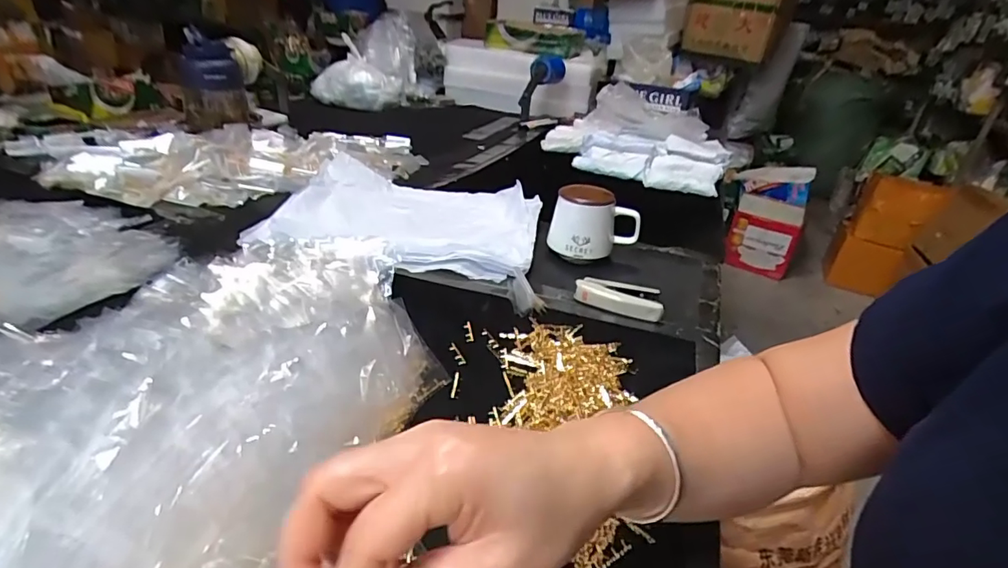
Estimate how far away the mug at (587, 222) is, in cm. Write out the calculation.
Endpoints: (550, 224), (641, 224)
Real size: about 12.4 cm
Apparent size = 641 - 550 = 91 px
Focal length: about 510 px
Distance = focal length * real size / apparent size = 510 * 12.4 / 91 = 69.5 cm
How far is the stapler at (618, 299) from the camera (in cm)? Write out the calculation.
Endpoints: (575, 290), (664, 307)
Real size: about 10.7 cm
Apparent size = sqrt((664 - 575)^2 + (307 - 290)^2) = 91 px
Distance = focal length * real size / apparent size = 510 * 10.7 / 91 = 60.0 cm
